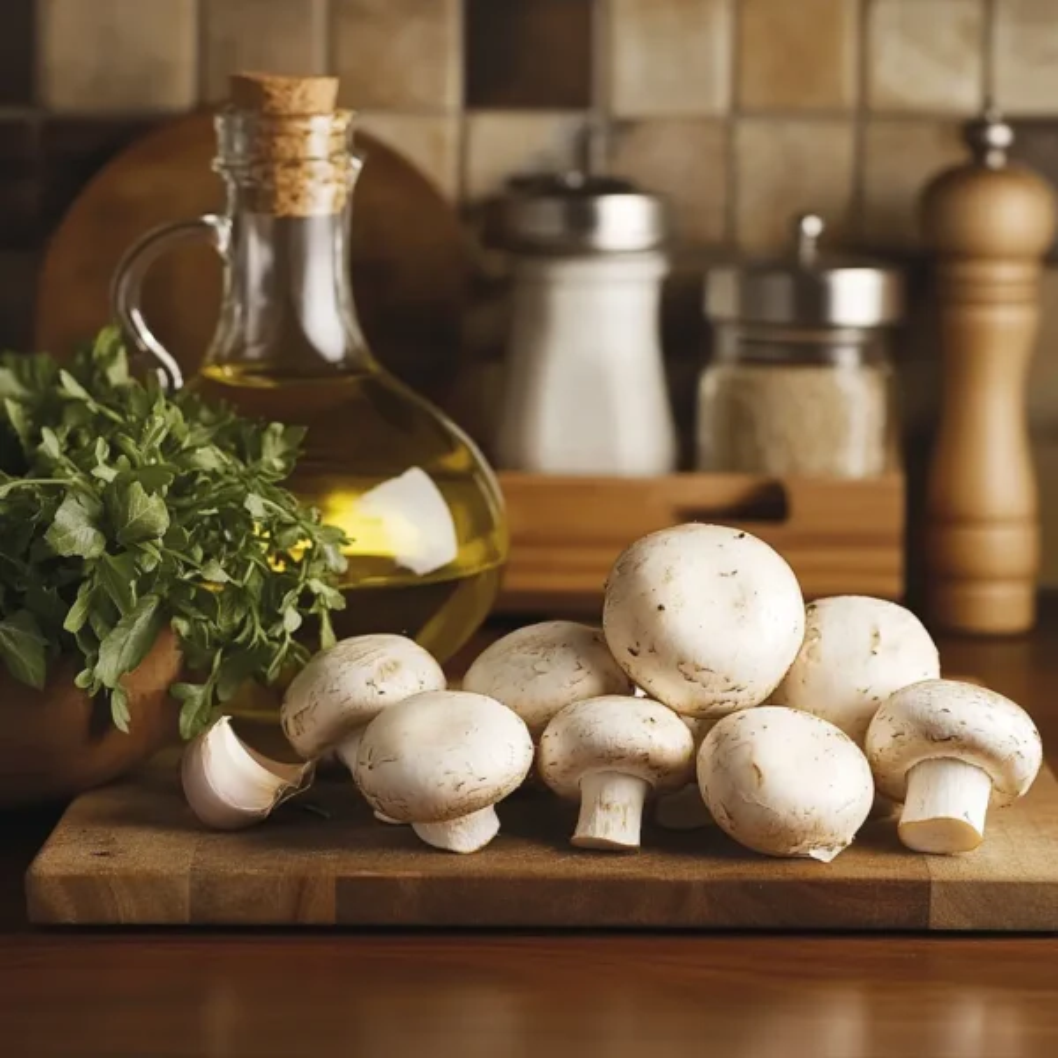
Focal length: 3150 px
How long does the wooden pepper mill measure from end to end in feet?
around 0.7ft
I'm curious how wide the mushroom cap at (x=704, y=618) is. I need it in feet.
around 0.2ft
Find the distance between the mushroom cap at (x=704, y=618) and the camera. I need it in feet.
around 3.2ft
